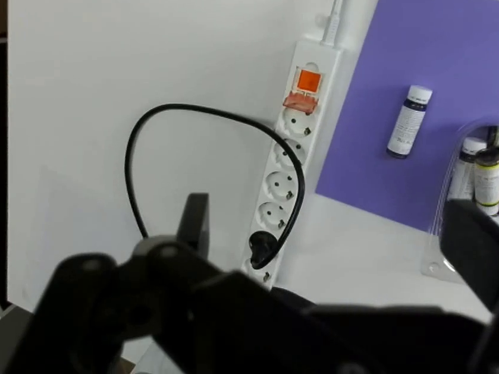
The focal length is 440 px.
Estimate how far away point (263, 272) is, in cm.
58.3
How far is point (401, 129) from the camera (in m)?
0.466
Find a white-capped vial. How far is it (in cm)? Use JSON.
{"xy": [417, 99], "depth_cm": 45.2}
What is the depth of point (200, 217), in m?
0.136
